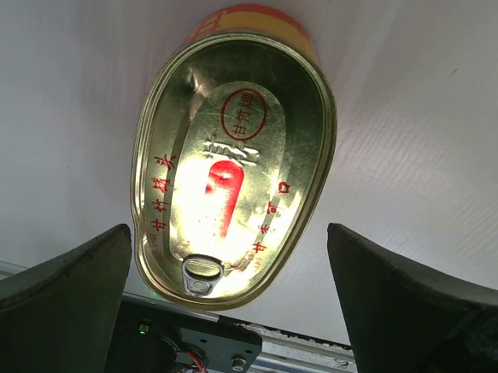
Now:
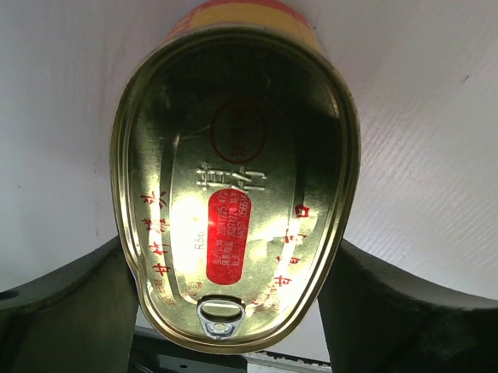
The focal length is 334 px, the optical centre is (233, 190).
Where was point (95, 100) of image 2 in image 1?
[137, 90]
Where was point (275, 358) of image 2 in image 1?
[288, 337]
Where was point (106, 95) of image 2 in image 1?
[146, 85]
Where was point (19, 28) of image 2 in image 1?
[79, 31]
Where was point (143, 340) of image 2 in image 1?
[165, 314]
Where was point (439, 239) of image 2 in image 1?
[439, 220]
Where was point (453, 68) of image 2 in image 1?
[443, 62]
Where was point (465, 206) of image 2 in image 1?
[462, 188]
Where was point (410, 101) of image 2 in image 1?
[406, 91]
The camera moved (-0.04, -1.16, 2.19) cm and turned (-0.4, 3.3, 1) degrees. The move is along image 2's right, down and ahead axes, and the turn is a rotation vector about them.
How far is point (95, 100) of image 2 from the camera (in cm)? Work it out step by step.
Match in image 1: (137, 90)
Lens distortion: small
Without the rotation = (137, 90) rotated by (0.4, -3.3, -1) degrees = (114, 87)
Parallax in x = 114 - 95 = 19 px
Pixels from centre = 114 - 233 = -119 px
Depth = (focal length * move right - pixels from centre * move ahead) / parallax = (334 * (-0.04) - (-119) * 2.19) / 19 = (-13.36 - (-260.61)) / 19 = 247.25 / 19 = 13.0 cm
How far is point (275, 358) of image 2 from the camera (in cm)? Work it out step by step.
Match in image 1: (288, 337)
Lens distortion: small
Without the rotation = (288, 337) rotated by (0.4, -3.3, -1) degrees = (271, 332)
Parallax in y = 332 - 358 = -26 px
Pixels from centre = 332 - 190 = 142 px
Depth = (focal length * move down - pixels from centre * move ahead) / parallax = (334 * (-1.16) - 142 * 2.19) / (-26) = (-387.44 - 310.98) / (-26) = -698.42 / (-26) = 26.9 cm
